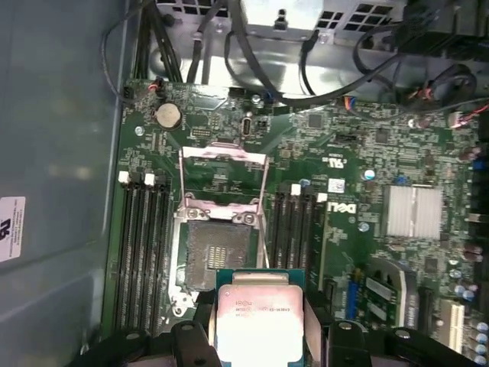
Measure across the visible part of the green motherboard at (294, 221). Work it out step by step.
Actual span ≈ 30.4 cm
Endpoints: (113, 207), (467, 235)
Span in pixels = sqrt((467 - 113)^2 + (235 - 207)^2) = 355 px
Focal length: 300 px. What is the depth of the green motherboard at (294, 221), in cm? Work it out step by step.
Distance = focal length * actual span / span in pixels = 300 * 30.4 / 355 = 25.7 cm
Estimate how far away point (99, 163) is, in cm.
23.2
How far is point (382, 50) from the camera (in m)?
0.28
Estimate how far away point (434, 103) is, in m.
0.26
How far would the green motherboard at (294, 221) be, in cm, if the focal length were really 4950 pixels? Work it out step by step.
Distance = focal length * actual span / span in pixels = 4950 * 30.4 / 355 = 423.9 cm
